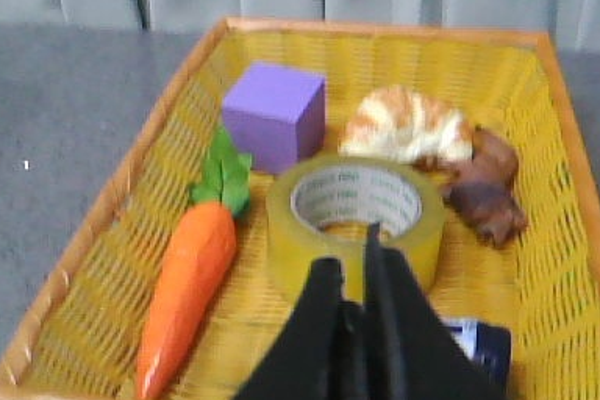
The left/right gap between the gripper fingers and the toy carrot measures 9.6 cm to the left.
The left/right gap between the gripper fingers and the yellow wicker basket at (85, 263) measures 14.9 cm to the left.
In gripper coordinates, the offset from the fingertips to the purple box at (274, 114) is 5.6 cm to the left, 12.4 cm down and 40.1 cm forward.
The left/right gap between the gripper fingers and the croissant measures 3.8 cm to the right.
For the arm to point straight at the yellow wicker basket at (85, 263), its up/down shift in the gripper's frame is 16.1 cm down.
